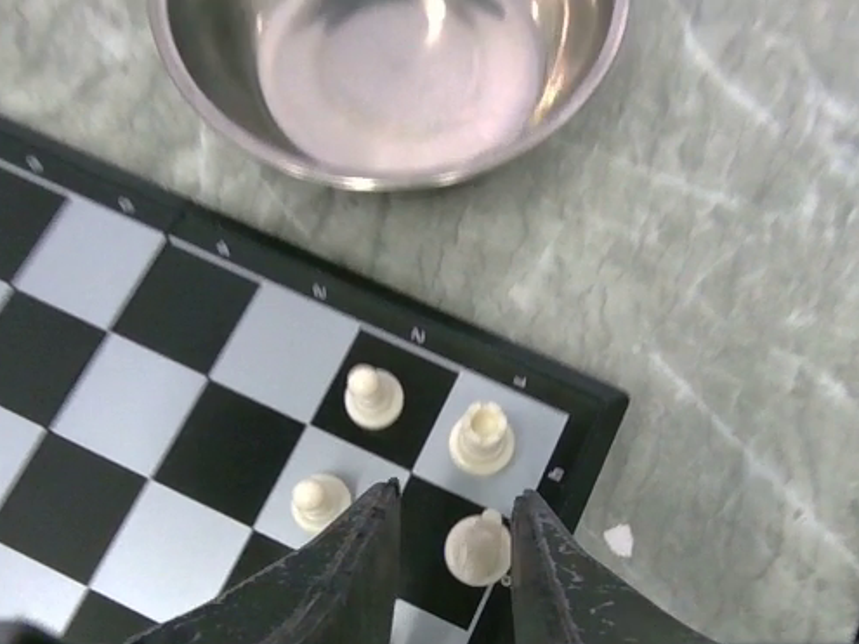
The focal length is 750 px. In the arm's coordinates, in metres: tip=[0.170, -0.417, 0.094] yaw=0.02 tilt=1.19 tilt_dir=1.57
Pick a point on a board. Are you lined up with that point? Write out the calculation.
Board: pixel (66, 427)
Going straight down, the gripper lands at: (454, 537)
Gap right in the image ≈ -0.106 m
Gap up in the image ≈ 0.029 m
Image right, in the arm's axes = (cos(yaw), sin(yaw)) = (cos(0.02), sin(0.02)) = (1.000, 0.020)
Image up, in the arm's axes = (-sin(yaw), cos(yaw)) = (-0.020, 1.000)
Move = gap right × image right + gap up × image up = -0.106 × (1.000, 0.020) + 0.029 × (-0.020, 1.000) = (-0.107, 0.027) m
Goal = tip + move = (0.170, -0.417) + (-0.107, 0.027) = (0.063, -0.390) m
Distance to move = √((-0.107)² + 0.027²) = 0.110 m
Lined up (within 0.02 m)? 0.110 ≥ 0.02, so no
